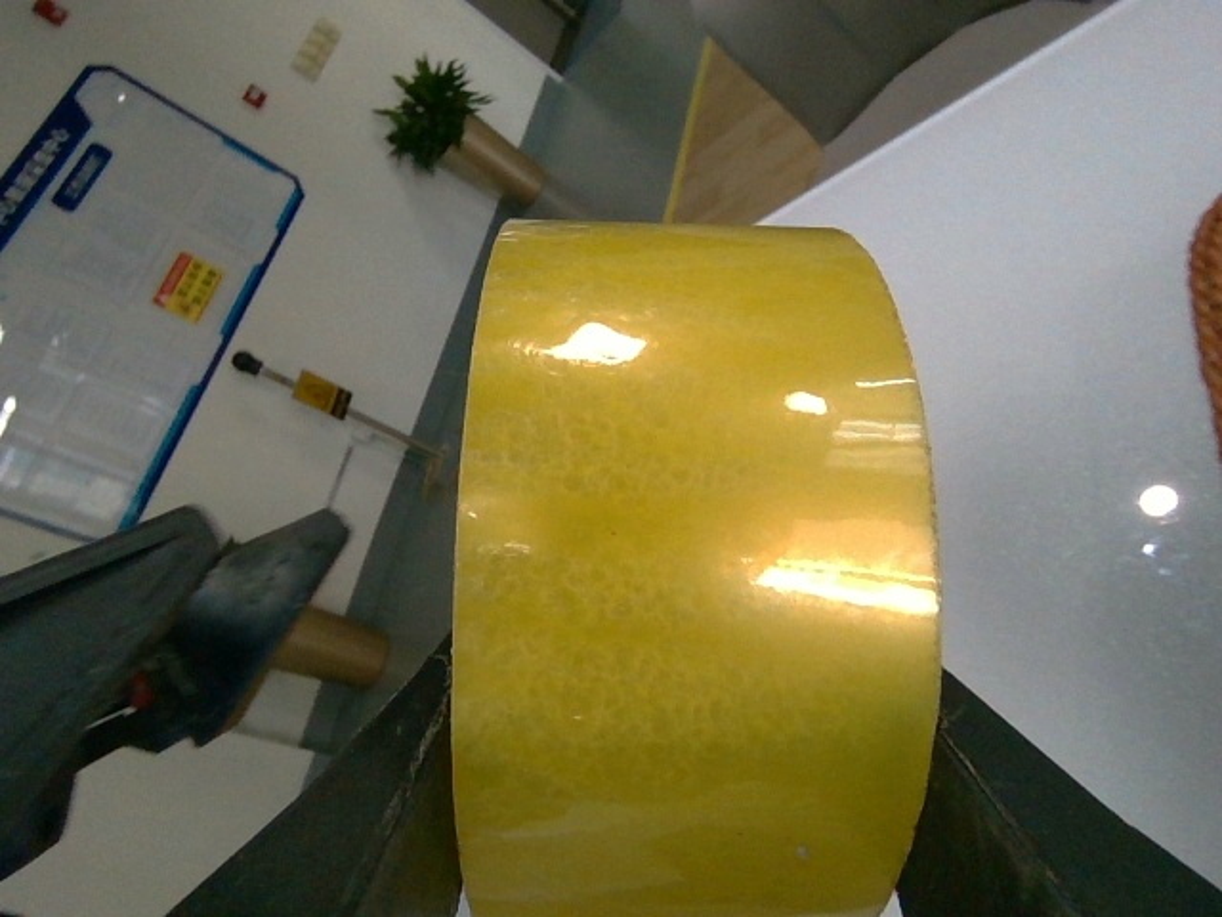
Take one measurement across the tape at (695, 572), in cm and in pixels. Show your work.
Actual span ≈ 4.6 cm
Edges: (455, 569), (936, 569)
Span in pixels = 936 − 455 = 481 px
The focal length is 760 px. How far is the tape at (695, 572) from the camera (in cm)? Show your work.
Depth = focal length × actual span ÷ span in pixels = 760 × 4.6 ÷ 481 = 7.3 cm
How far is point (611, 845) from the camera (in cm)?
7.4
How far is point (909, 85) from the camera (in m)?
1.10
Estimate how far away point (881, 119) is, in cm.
112.1
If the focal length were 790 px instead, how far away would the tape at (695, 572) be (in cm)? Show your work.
Depth = focal length × actual span ÷ span in pixels = 790 × 4.6 ÷ 481 = 7.6 cm
